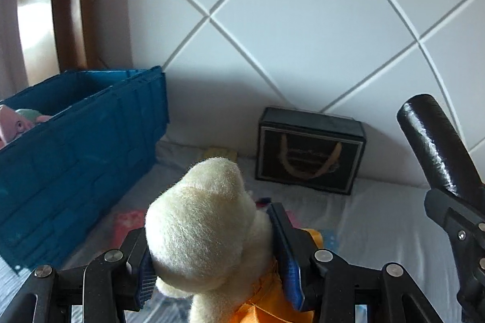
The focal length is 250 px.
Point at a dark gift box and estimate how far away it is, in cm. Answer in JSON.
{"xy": [309, 150], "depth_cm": 58.7}
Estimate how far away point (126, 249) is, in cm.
8.4
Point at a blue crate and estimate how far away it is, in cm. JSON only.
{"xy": [63, 174], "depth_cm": 36.7}
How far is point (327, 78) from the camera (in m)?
0.61
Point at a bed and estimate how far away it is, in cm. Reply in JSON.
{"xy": [377, 231], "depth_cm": 48.1}
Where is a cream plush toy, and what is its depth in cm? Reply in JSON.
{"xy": [208, 231], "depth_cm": 8.3}
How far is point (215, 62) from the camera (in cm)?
70.3
